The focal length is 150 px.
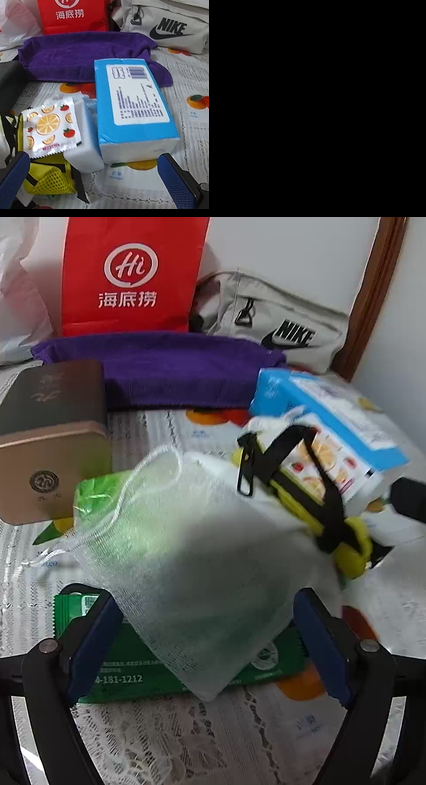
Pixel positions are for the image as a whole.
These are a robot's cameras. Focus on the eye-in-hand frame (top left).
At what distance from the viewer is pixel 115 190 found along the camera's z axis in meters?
0.157

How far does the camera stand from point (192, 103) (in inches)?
10.17

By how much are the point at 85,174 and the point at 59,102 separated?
0.093 meters

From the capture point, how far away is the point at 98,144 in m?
0.156

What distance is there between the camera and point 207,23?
13.96 inches

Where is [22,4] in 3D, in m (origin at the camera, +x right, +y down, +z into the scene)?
(-0.278, -0.356, 0.387)

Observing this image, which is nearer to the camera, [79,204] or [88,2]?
[79,204]

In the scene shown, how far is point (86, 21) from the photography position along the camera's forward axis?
1.411 ft

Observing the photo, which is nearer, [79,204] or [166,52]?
[79,204]

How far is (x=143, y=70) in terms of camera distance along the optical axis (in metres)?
0.224

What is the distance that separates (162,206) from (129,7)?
0.490 metres

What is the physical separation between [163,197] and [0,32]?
24.04 inches

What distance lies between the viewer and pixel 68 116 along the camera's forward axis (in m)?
0.160

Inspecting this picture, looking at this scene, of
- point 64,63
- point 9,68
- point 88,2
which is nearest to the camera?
point 9,68

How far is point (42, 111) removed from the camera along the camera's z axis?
0.167 metres

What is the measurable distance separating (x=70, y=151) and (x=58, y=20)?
46.1 centimetres

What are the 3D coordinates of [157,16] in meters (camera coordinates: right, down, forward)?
(0.159, -0.258, 0.372)

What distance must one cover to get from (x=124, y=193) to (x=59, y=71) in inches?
9.35

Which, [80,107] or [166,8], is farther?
[166,8]

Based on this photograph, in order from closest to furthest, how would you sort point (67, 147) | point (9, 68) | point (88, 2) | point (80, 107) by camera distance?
1. point (67, 147)
2. point (80, 107)
3. point (9, 68)
4. point (88, 2)

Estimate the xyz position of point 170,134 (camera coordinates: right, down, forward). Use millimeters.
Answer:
(70, 31, 148)

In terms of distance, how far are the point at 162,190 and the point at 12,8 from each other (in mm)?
598

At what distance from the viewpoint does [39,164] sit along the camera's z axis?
0.445 ft
